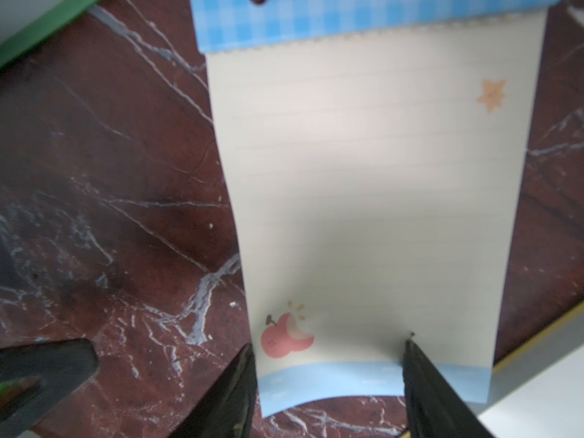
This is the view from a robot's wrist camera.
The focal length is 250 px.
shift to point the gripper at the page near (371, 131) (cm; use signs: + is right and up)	(1.2, 7.6)
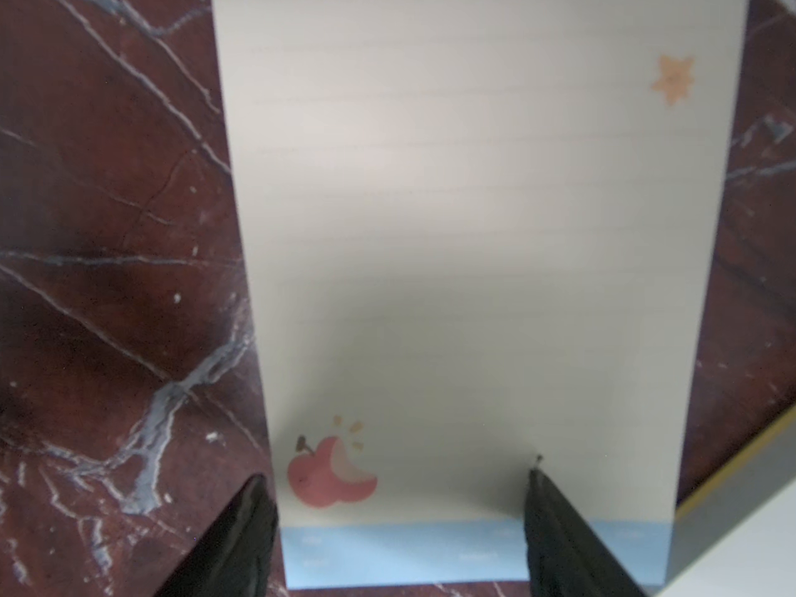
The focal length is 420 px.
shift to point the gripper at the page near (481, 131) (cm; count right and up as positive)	(1.5, 7.2)
